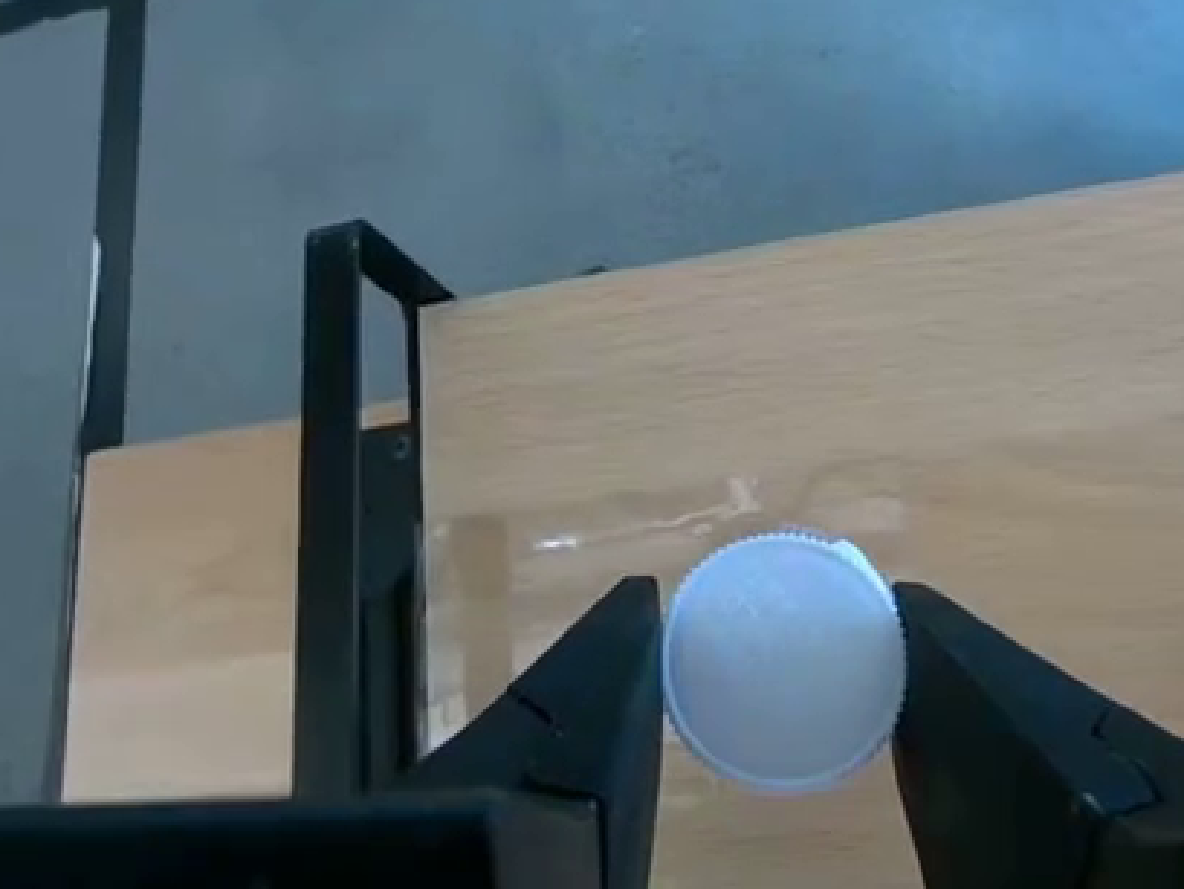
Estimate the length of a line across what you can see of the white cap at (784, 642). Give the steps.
True size ≈ 2.6 cm
Edges: (784, 534), (784, 791)
Size in pixels = 791 - 534 = 257 px
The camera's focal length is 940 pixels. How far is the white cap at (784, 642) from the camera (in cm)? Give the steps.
Distance from the camera = focal length × true size / size in pixels = 940 × 2.6 / 257 = 9.5 cm
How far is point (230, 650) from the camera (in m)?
0.349
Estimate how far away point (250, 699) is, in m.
0.342
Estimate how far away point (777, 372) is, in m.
0.185
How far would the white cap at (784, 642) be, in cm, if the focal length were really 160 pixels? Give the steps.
Distance from the camera = focal length × true size / size in pixels = 160 × 2.6 / 257 = 1.6 cm
